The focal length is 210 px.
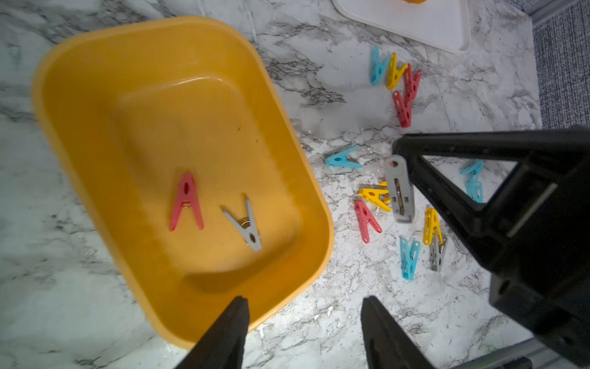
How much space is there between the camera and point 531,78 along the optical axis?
0.472 m

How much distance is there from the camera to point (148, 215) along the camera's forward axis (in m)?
0.202

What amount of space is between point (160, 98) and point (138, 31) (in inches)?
2.45

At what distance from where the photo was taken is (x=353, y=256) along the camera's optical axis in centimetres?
27.6

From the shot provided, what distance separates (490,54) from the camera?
425mm

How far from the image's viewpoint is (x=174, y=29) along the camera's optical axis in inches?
6.87

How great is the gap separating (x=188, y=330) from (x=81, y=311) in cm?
10.5

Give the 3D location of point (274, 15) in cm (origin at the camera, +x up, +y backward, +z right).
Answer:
(20.3, -27.0, -2.6)

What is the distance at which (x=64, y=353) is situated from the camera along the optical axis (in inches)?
7.01

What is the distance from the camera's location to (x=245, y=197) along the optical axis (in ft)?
0.768

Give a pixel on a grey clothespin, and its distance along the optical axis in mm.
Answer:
(398, 188), 136 mm

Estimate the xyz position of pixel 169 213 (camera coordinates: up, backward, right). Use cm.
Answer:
(-2.7, -20.9, -12.4)

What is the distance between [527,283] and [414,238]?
0.853ft

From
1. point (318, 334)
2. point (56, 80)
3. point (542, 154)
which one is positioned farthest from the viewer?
point (318, 334)

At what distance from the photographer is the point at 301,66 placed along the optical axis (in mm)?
276

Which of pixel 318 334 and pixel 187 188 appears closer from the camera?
pixel 187 188

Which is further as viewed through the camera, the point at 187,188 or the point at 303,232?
the point at 303,232

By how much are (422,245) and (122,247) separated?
36.6 cm
